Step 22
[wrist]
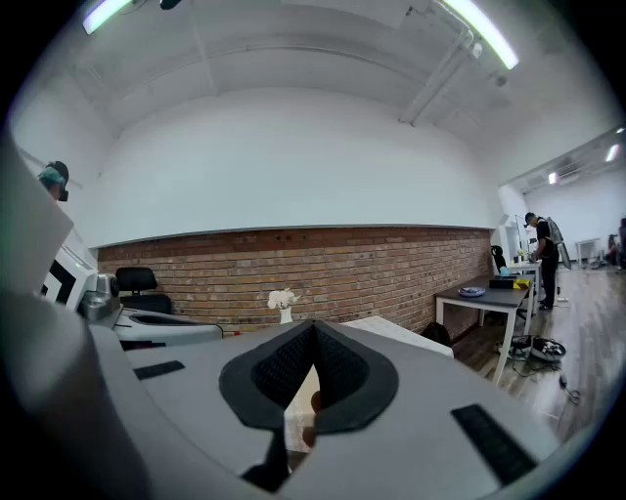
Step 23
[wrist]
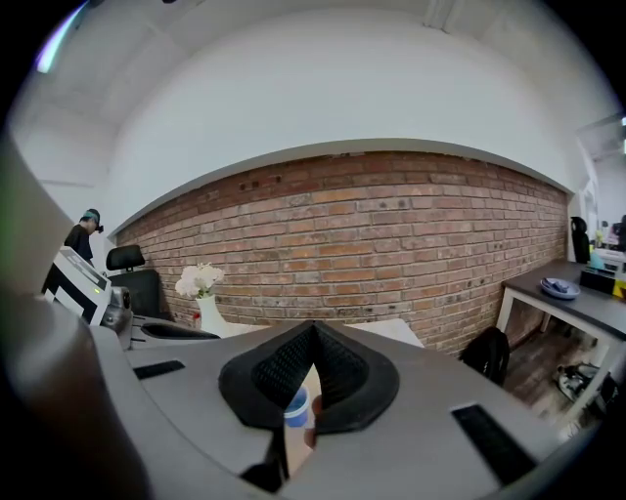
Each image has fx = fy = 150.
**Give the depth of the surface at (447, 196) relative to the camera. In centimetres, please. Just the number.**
53.4

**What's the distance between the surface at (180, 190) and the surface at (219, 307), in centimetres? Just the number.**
71.8

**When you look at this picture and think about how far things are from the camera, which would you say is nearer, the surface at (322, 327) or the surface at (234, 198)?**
surface at (322, 327)

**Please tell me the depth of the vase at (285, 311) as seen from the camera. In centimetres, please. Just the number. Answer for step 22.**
69.4

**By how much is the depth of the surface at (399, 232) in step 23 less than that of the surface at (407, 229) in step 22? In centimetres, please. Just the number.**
68.1

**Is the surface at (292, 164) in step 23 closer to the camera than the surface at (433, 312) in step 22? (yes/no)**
Yes

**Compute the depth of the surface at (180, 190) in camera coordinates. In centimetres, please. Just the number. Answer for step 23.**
63.5

